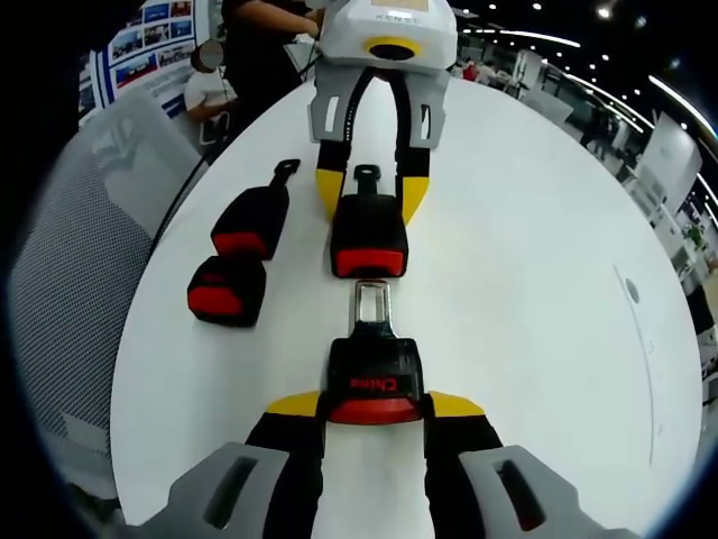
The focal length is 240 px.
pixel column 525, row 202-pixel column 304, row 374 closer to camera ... pixel column 304, row 374
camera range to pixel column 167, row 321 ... 14.3 cm
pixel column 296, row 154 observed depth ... 27.6 cm
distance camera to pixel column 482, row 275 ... 18.0 cm
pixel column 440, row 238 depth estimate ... 19.9 cm
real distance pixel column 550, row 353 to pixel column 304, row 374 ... 18.6 cm
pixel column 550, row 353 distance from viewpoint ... 14.3 cm
